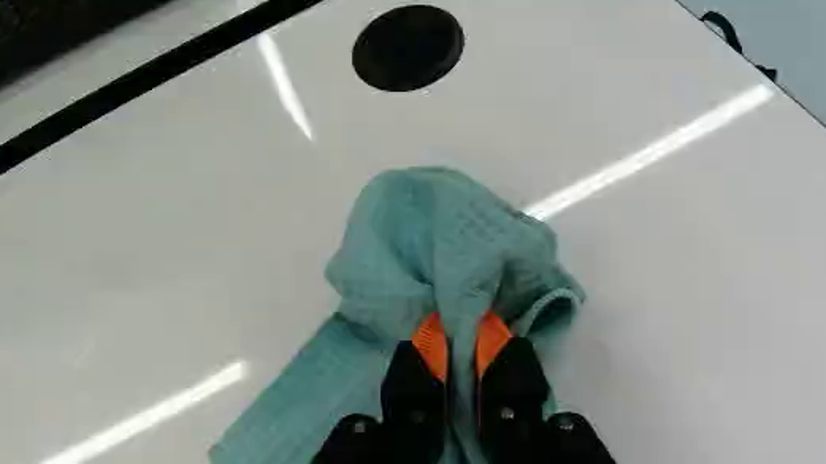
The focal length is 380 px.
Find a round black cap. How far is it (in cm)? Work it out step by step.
Position in the image: (406, 49)
Edge pixels: (352, 48), (463, 48)
Apparent size = 463 − 352 = 111 px
True size ≈ 9.1 cm
Distance from the camera = focal length × true size ÷ apparent size = 380 × 9.1 ÷ 111 = 31.2 cm
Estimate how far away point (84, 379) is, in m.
0.235
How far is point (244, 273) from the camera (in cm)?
24.8
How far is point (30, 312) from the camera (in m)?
0.258
